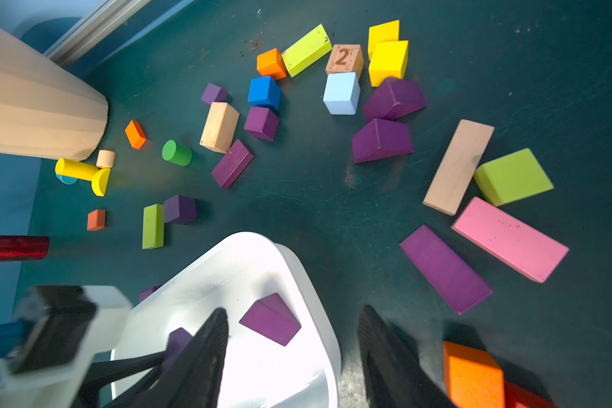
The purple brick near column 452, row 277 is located 0.150 meters from the end effector's fingertips.
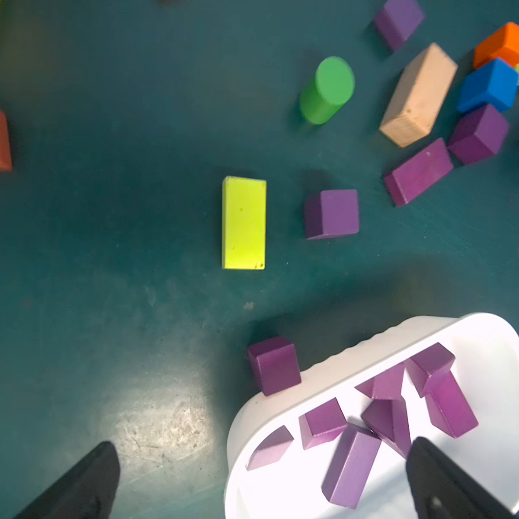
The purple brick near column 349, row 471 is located 0.189 meters from the end effector's fingertips.
